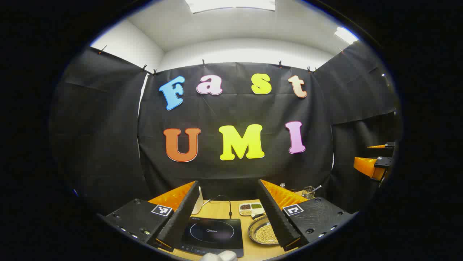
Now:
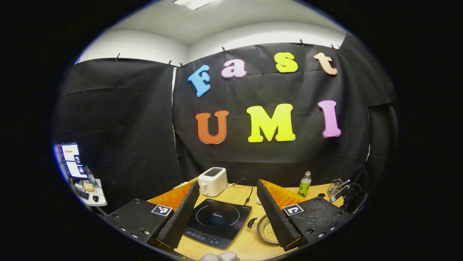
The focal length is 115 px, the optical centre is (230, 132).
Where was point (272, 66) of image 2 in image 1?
[247, 86]
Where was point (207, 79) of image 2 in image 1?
[181, 92]
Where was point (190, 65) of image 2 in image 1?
[164, 73]
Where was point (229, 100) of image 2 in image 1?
[201, 118]
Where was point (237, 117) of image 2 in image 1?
[208, 135]
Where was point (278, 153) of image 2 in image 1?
[249, 169]
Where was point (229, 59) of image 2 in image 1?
[206, 73]
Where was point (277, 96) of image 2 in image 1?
[248, 116]
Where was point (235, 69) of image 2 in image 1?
[211, 85]
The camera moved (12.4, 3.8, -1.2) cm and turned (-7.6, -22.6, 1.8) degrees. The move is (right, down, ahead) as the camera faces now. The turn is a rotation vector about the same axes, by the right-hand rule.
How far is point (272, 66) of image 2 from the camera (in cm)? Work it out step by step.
Match in image 1: (247, 86)
Lens distortion: too large to triangulate
Depth: about 73.4 cm
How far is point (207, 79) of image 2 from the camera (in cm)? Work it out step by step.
Match in image 1: (181, 92)
Lens distortion: too large to triangulate
Depth: about 94.7 cm
